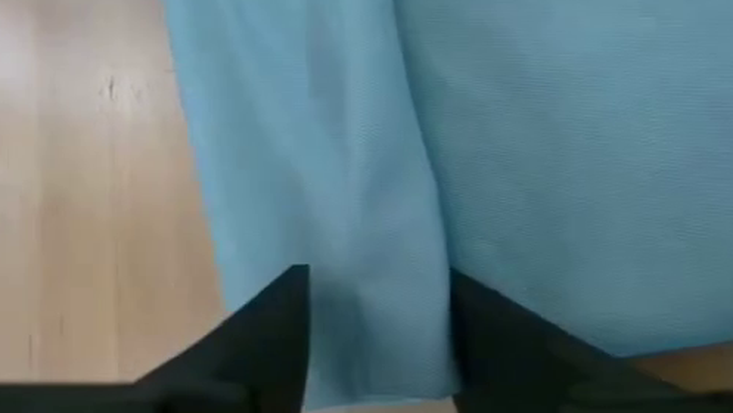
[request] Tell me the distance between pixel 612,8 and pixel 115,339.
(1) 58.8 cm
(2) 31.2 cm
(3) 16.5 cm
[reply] 3
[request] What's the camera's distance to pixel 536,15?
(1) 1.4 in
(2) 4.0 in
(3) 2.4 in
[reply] 2
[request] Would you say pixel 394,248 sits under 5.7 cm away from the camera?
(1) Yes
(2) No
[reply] 2
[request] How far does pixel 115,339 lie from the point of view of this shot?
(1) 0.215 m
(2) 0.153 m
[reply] 2
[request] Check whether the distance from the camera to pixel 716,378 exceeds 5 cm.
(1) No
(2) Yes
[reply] 2
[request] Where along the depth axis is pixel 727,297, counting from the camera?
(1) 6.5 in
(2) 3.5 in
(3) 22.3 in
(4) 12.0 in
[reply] 2
